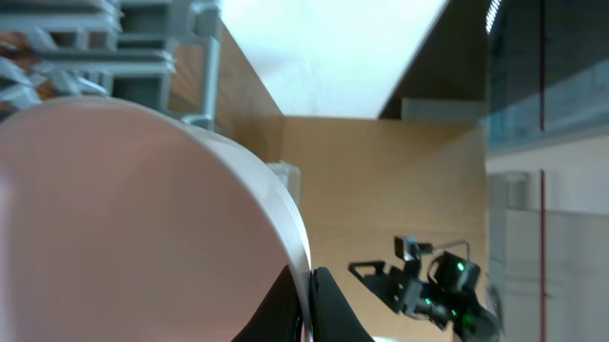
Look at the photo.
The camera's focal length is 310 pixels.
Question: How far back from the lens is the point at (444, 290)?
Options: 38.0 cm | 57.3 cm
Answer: 57.3 cm

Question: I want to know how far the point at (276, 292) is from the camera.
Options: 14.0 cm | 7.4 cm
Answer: 7.4 cm

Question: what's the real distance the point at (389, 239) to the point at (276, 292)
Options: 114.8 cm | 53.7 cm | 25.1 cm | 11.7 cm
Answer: 114.8 cm

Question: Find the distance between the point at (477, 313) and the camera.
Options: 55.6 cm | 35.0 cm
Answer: 55.6 cm

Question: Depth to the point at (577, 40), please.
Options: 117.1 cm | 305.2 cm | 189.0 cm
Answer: 189.0 cm

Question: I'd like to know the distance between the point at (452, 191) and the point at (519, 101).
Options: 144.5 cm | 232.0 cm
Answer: 144.5 cm

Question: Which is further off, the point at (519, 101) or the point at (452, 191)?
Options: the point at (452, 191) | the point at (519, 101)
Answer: the point at (519, 101)

